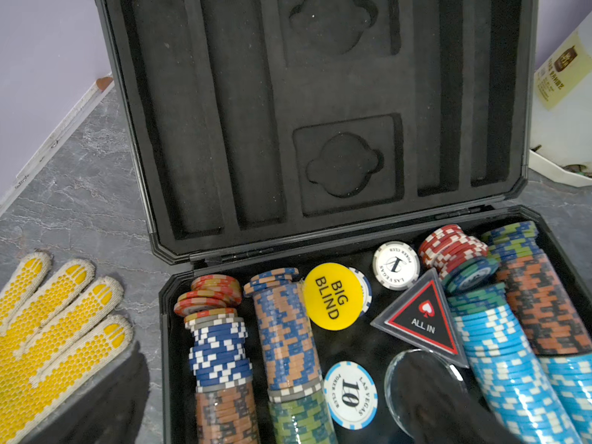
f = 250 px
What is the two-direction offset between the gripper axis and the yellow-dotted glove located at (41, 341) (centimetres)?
19.0 cm left; 9.2 cm down
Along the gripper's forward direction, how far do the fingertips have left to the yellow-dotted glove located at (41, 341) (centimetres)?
about 8.8 cm
